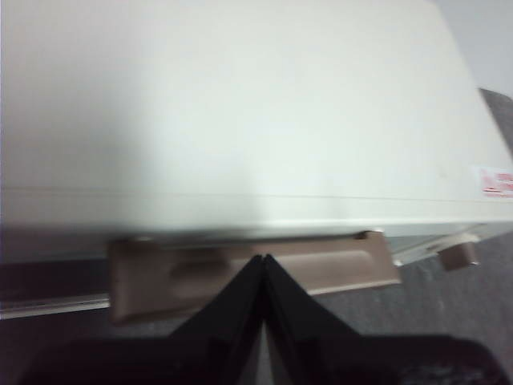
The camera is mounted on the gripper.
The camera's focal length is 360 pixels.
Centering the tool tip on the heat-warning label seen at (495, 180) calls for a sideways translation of 16 cm to the right.
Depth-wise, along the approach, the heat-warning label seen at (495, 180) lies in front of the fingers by 12 cm.
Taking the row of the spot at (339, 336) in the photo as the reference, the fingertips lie above it.
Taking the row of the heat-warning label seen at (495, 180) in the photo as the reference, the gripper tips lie below it.
